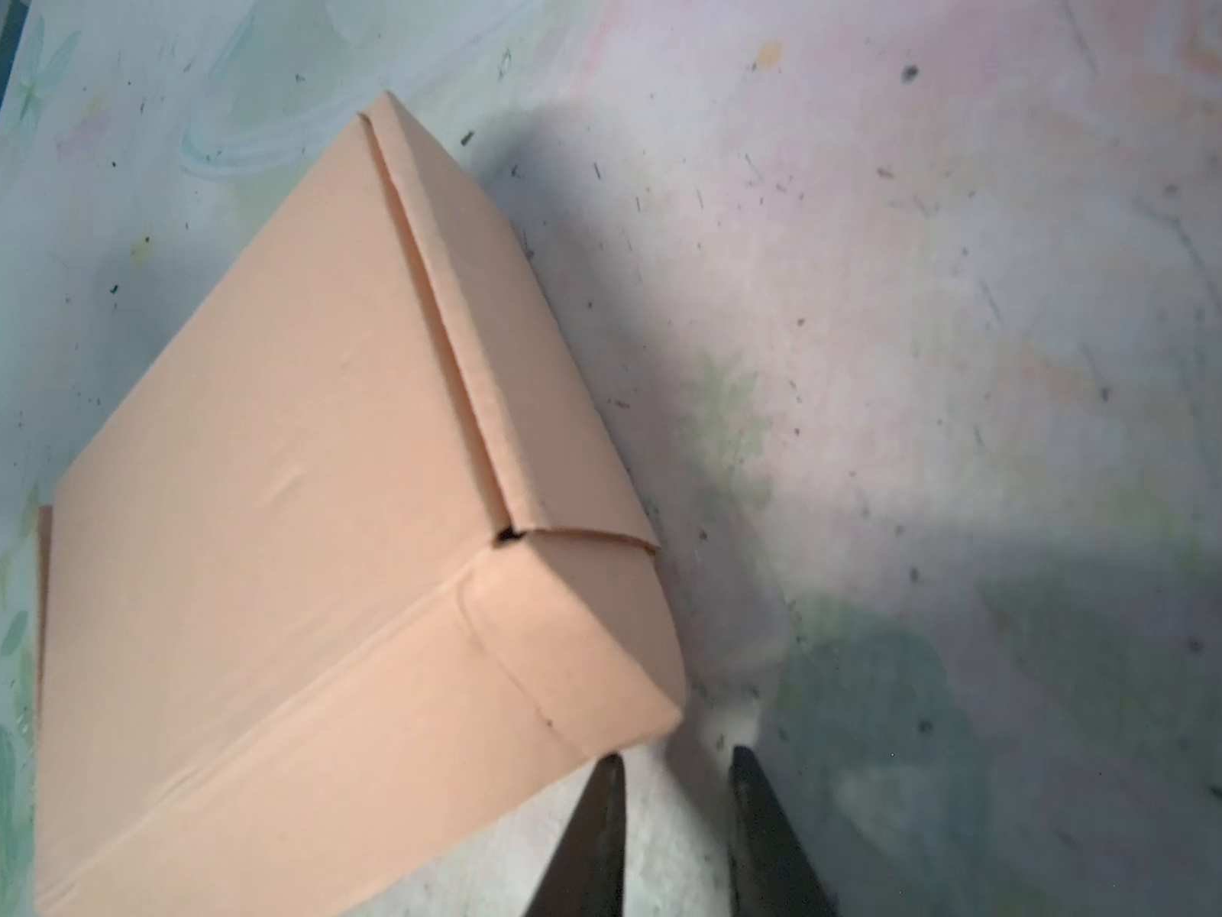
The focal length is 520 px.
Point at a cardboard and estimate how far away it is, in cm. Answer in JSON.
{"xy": [357, 632], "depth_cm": 8.1}
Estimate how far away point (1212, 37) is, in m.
0.087
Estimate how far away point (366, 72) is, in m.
0.187
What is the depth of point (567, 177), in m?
0.140
